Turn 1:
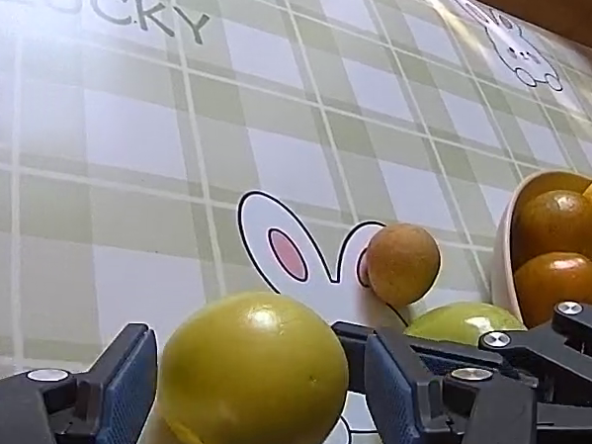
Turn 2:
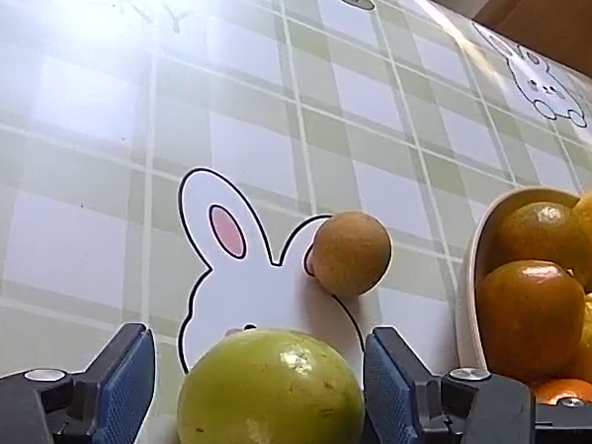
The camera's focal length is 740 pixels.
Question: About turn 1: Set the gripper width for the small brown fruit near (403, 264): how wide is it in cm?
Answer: about 2.8 cm

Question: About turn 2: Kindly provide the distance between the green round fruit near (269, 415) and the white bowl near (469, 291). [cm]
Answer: about 11.4 cm

